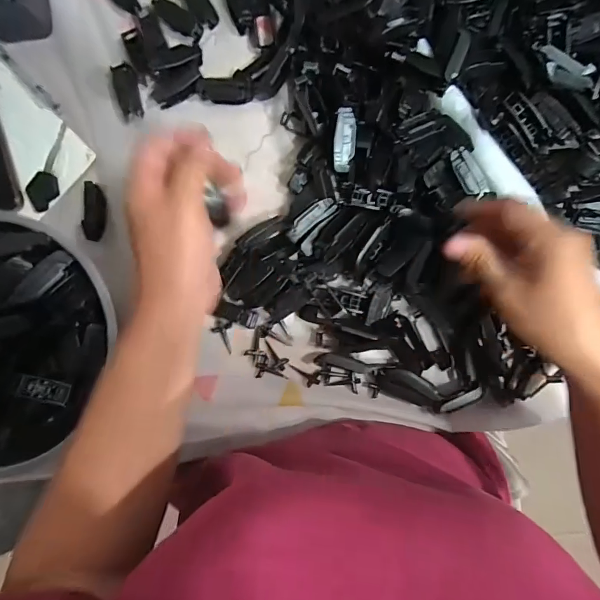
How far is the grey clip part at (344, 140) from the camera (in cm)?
32.2
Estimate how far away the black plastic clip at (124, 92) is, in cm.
35.5
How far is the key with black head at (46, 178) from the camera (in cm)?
35.7
